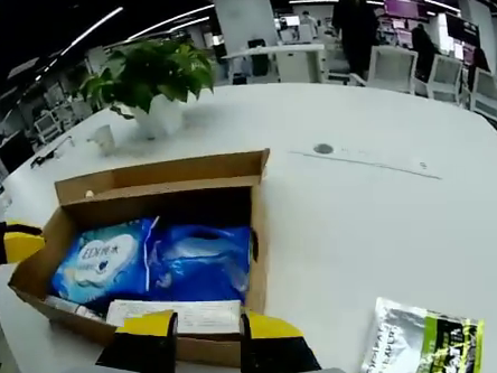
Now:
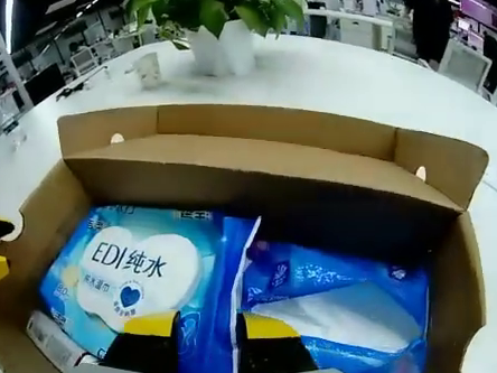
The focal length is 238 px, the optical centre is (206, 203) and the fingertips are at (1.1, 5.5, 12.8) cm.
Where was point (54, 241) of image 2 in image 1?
[58, 256]
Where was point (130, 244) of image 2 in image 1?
[102, 245]
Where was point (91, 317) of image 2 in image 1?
[82, 286]
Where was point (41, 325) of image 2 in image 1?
[53, 300]
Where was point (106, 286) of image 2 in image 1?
[91, 266]
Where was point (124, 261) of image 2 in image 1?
[100, 252]
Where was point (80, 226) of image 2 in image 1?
[73, 245]
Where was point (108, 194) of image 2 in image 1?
[88, 223]
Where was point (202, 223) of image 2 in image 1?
[135, 225]
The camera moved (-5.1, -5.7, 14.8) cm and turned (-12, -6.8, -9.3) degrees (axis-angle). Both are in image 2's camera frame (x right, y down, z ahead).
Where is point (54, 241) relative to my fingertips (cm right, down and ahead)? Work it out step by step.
Same point in image 1: (58, 256)
Lens distortion: significant, but it mostly cancels in the depth
Without the rotation = (58, 256) rotated by (12, 6.8, 9.3) degrees = (94, 183)
Shift in y = 183 - 241 = -58 px
Pixels from centre = 183 - 203 = -20 px
Depth = (focal length · move down - pixels from centre · move ahead) / shift = (238 · (-5.7) - (-20) · 14.8) / (-58) = (-1356.6 - (-296)) / (-58) = -1060.6 / (-58) = 18.3 cm
Right of the camera ≈ -13.9 cm
Down from the camera ≈ 3.5 cm
From the fingertips = (right, down, depth) - fingertips = (-13.9, 3.5, 18.3) - (1.1, 5.5, 12.8) = (-15.0, -2.0, 5.5) cm
Between the fingers? no
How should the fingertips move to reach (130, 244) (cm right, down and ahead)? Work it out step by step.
Same point in image 1: (102, 245)
Lens distortion: small
Without the rotation = (102, 245) rotated by (12, 6.8, 9.3) degrees = (134, 180)
Shift in y = 180 - 244 = -64 px
Pixels from centre = 180 - 203 = -23 px
Depth = (focal length · move down - pixels from centre · move ahead) / shift = (238 · (-5.7) - (-23) · 14.8) / (-64) = (-1356.6 - (-340.4)) / (-64) = -1016.2 / (-64) = 15.9 cm
Right of the camera ≈ -5.3 cm
Down from the camera ≈ 2.9 cm
From the fingertips = (right, down, depth) - fingertips = (-5.3, 2.9, 15.9) - (1.1, 5.5, 12.8) = (-6.4, -2.6, 3.1) cm
Between the fingers? no
